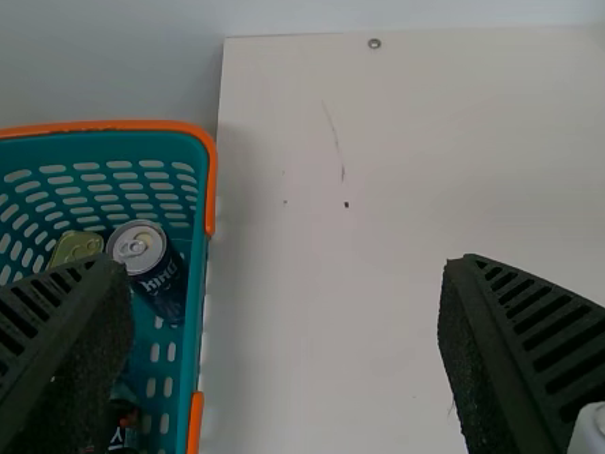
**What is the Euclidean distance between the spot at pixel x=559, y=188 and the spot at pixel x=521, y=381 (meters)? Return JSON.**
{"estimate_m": 0.466}

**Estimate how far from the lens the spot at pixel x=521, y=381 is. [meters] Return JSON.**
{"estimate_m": 0.082}

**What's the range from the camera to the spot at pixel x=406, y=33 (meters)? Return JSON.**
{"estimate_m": 0.589}

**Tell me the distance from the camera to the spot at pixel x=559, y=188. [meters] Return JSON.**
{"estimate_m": 0.493}

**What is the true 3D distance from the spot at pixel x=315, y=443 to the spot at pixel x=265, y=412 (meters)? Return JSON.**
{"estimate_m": 0.046}

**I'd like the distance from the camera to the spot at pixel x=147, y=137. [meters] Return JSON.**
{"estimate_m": 0.504}

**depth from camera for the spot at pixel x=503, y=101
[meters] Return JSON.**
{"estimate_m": 0.541}

